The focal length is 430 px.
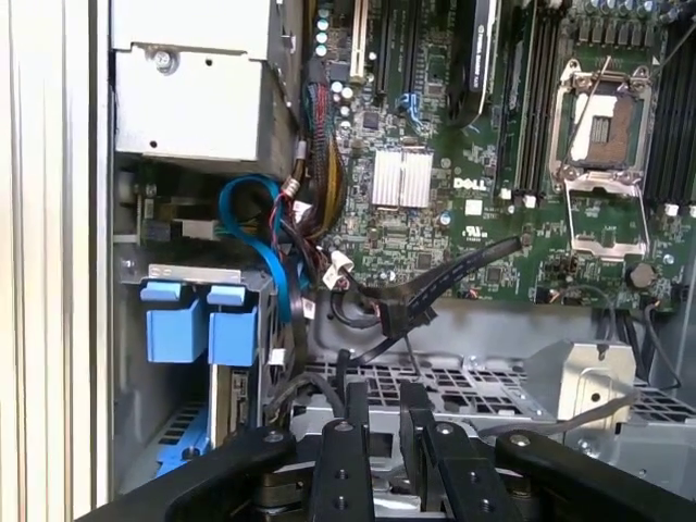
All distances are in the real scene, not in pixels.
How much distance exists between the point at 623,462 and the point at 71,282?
440 millimetres

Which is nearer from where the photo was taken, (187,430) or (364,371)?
(187,430)

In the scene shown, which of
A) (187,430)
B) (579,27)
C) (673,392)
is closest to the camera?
(187,430)

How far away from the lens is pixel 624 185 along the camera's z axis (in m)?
0.33

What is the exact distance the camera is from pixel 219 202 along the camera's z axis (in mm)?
274

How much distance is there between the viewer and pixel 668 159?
337 millimetres

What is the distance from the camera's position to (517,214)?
0.34 meters

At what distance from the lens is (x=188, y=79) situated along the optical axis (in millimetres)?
184

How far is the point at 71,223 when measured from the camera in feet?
1.15

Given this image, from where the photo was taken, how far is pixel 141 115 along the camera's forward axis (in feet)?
0.61

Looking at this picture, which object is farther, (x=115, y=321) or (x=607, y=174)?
(x=607, y=174)

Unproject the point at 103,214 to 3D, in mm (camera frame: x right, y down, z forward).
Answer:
(-107, -22, 186)

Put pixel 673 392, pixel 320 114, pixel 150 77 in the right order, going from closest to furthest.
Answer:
pixel 150 77, pixel 320 114, pixel 673 392

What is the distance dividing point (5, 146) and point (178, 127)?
25.7cm

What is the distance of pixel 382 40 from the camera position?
31.3 cm

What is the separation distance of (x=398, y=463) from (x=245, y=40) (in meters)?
0.26

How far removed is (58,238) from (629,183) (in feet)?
1.52

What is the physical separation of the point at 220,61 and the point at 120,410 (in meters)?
0.18

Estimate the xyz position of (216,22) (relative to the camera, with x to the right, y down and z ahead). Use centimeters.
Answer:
(-5.6, -10.3, 18.0)

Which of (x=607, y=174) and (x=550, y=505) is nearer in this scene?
(x=550, y=505)

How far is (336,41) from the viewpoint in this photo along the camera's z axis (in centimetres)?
31.6

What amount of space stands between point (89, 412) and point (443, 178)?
275 mm

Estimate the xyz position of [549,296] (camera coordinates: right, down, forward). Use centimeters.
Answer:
(15.9, 2.4, 33.8)
